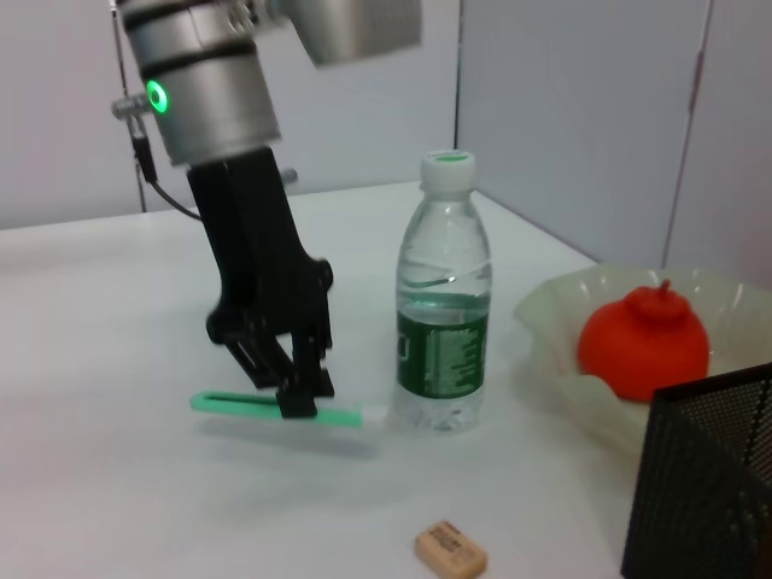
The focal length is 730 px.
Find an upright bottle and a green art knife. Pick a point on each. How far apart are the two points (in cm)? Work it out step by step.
Upright bottle: pixel (442, 294), depth ≈ 43.5 cm
Green art knife: pixel (256, 409), depth ≈ 43.3 cm
Difference in the image plane ≈ 12.9 cm
Depth difference = 43.5 - 43.3 = 0.2 cm
Total distance = sqrt(difference in the image plane^2 + depth difference^2) = sqrt(12.9^2 + 0.2^2) = 12.9 cm
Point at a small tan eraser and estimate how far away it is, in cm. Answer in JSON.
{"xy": [451, 550], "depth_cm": 37.0}
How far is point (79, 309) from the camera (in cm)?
63.6
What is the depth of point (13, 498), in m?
0.421
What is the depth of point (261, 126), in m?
0.356
